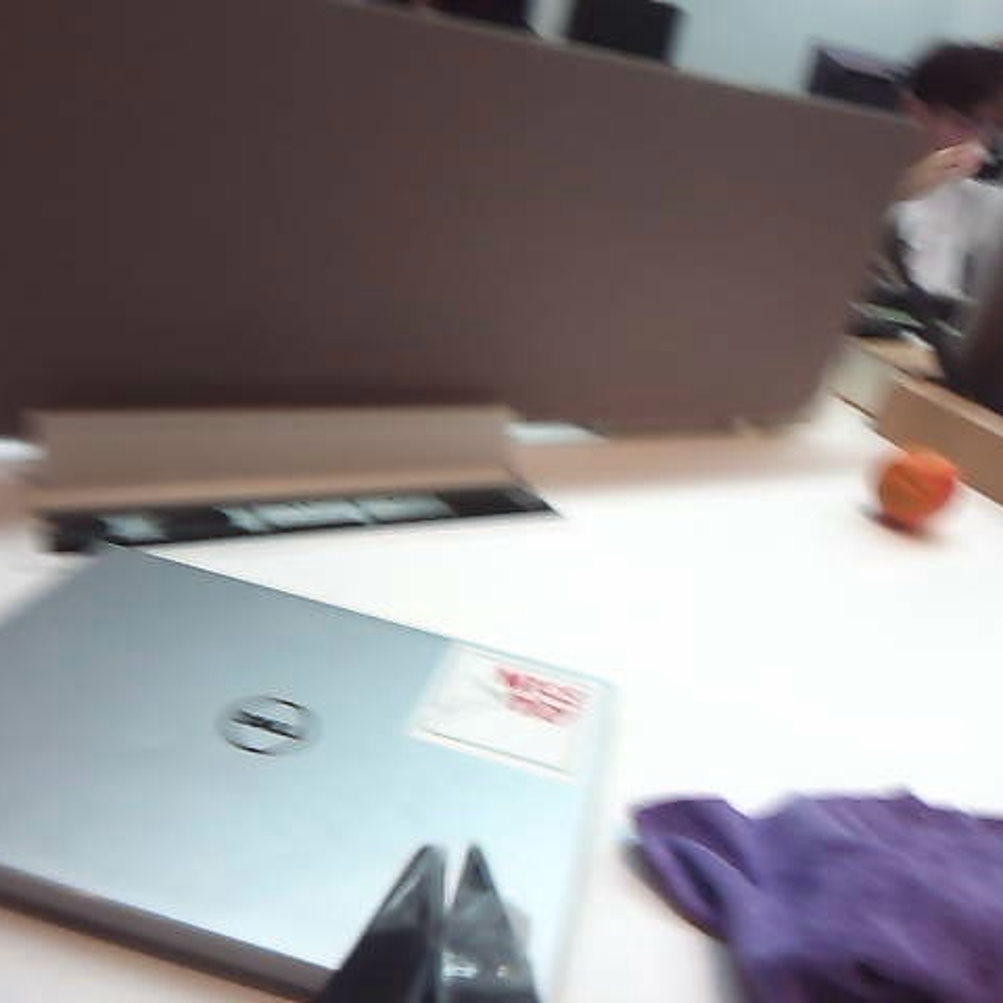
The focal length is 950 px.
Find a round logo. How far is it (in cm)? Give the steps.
Position in the image: (268, 726)
Endpoints: (220, 725), (316, 725)
Apparent size = 316 − 220 = 96 px
Physical size ≈ 4.5 cm
Distance = focal length × physical size ÷ apparent size = 950 × 4.5 ÷ 96 = 44.5 cm
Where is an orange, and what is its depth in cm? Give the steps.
Position in the image: (918, 481)
Endpoints: (885, 515), (943, 457)
Apparent size = √((943 − 885)² + (515 − 457)²) = 82 px
Physical size ≈ 7.3 cm
Distance = focal length × physical size ÷ apparent size = 950 × 7.3 ÷ 82 = 84.6 cm
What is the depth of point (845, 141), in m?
0.89
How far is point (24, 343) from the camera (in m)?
0.65
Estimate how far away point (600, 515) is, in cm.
80.4
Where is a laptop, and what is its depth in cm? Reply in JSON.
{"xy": [184, 761], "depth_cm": 43.3}
